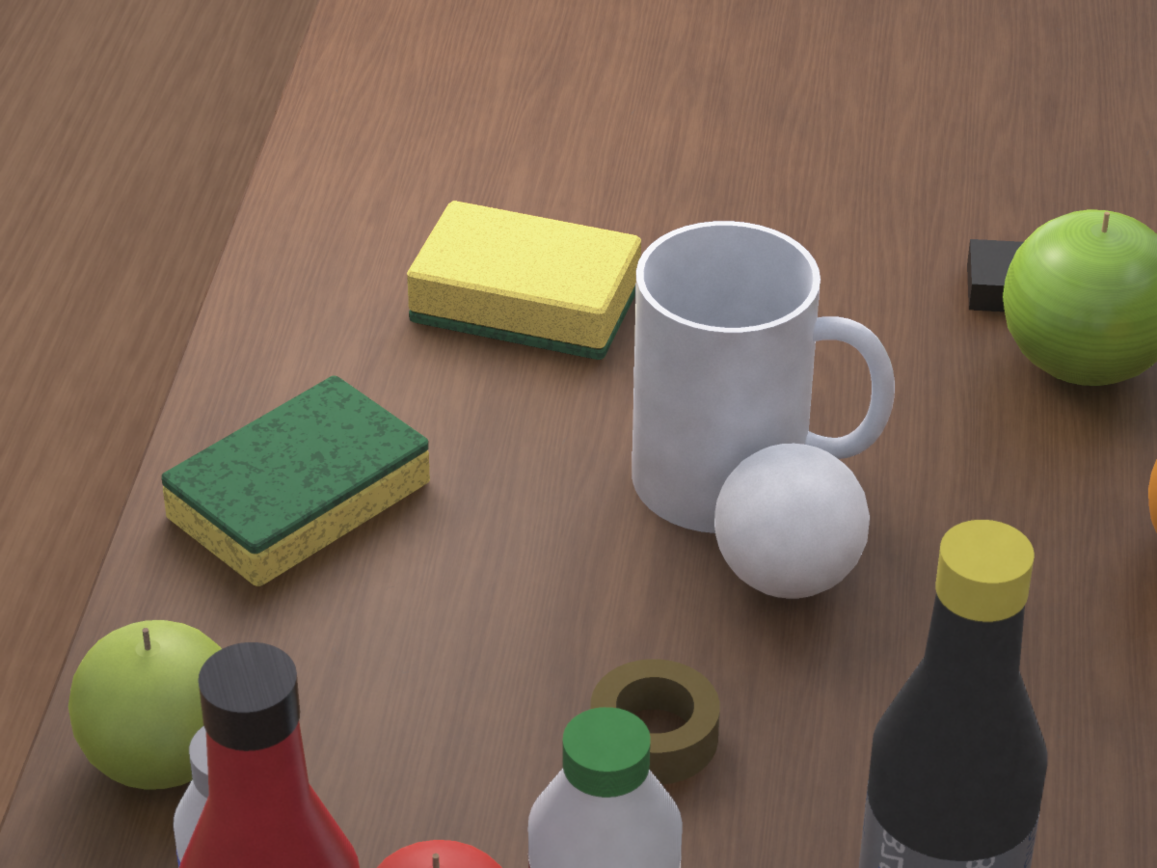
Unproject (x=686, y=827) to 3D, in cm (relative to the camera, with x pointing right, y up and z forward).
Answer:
(4.3, -15.7, 110.4)

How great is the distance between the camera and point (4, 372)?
2369 mm

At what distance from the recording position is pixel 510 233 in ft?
4.447

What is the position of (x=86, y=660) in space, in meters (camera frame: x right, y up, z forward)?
(-0.196, -0.090, 1.099)

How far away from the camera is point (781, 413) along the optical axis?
120.1 centimetres

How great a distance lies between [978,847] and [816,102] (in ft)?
2.125

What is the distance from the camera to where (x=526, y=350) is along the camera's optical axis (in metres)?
1.335

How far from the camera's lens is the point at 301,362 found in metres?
1.327

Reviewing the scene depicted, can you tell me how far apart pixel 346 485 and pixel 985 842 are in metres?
0.390

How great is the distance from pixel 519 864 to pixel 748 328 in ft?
0.807

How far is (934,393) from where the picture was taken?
1312 millimetres

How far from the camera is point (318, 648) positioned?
3.870 feet

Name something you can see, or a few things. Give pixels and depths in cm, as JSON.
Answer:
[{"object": "sponge", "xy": [524, 280], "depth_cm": 132.7}]

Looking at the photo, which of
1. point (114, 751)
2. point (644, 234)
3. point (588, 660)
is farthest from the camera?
point (644, 234)

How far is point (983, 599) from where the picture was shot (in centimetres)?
88.2

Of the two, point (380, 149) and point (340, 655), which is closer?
point (340, 655)

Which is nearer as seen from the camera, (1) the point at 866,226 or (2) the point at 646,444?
(2) the point at 646,444

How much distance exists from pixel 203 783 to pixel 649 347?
32.1cm
